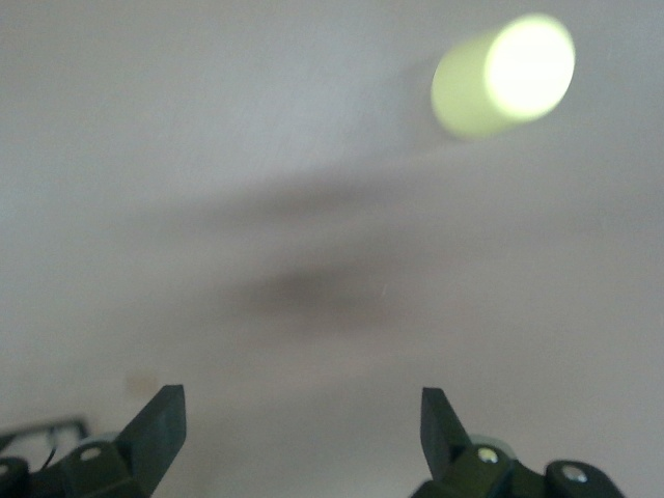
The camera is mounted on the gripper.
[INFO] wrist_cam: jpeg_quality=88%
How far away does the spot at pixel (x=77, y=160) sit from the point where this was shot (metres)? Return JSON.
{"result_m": 0.316}
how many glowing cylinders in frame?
one
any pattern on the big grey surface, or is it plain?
plain, with soft dark smudges or shadows
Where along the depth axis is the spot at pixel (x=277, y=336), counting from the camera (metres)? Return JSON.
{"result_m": 0.361}
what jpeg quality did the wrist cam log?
88%
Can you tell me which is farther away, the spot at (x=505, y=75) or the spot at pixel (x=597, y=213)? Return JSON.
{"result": "spot at pixel (x=597, y=213)"}
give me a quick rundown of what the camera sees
Mostly a plain grey surface with blurry dark patches near the middle. A pale yellow-green cylinder with a blown-out bright end is at the top right. Black gripper parts with metal fasteners poke in at the bottom left and bottom right.
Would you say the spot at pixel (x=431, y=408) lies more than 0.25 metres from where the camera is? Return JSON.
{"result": false}
